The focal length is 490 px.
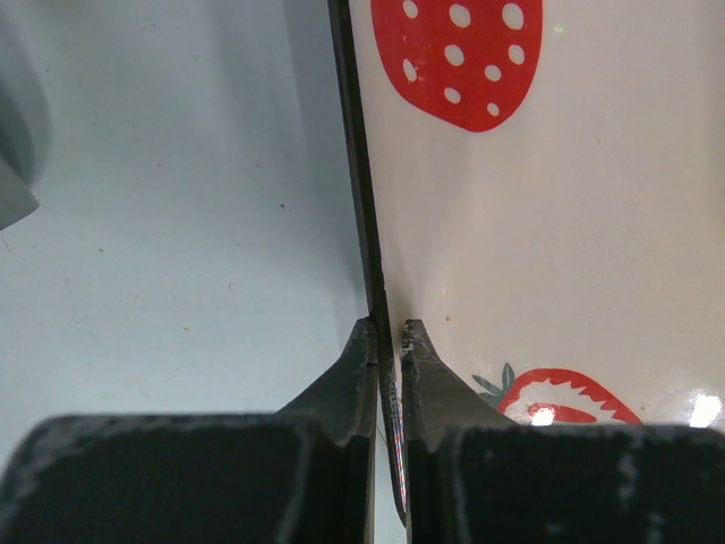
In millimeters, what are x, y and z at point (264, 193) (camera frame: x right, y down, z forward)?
(-29, -23, 147)

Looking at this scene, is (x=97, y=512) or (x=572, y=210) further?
(x=572, y=210)

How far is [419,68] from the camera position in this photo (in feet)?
0.42

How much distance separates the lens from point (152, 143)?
143 millimetres

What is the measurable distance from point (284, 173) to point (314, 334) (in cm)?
5.4

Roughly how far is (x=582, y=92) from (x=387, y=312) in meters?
0.09

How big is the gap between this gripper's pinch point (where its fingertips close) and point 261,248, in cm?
4.9

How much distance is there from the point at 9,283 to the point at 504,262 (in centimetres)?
15.7

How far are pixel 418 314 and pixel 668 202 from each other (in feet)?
0.27

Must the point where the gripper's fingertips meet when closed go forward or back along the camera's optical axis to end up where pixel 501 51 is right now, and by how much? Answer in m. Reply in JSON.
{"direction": "back", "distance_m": 0.024}

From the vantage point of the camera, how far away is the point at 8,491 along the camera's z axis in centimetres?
3.4

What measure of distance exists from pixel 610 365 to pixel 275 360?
0.12m

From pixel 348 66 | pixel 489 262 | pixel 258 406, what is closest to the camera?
pixel 348 66

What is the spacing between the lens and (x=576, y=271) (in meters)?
0.15

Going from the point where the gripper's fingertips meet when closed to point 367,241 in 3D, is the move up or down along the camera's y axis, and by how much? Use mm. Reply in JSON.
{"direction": "up", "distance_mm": 28}

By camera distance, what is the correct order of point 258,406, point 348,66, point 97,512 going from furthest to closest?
point 258,406
point 348,66
point 97,512

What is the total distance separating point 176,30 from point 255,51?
21 mm

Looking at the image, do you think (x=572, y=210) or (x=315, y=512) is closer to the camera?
(x=315, y=512)

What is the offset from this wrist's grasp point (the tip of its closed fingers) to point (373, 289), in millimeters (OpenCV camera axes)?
(-6, -14, 3)

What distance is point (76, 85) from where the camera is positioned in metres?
0.14

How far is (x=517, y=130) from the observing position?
0.13 meters

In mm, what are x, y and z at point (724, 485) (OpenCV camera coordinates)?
(24, 14, 30)

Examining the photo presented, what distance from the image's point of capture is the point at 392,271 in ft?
0.50

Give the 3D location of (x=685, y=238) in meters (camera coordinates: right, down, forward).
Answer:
(0.101, -0.010, 0.144)

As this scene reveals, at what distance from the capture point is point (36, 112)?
14.1 cm

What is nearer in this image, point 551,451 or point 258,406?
point 551,451

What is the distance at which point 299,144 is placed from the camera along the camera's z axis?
0.14 m
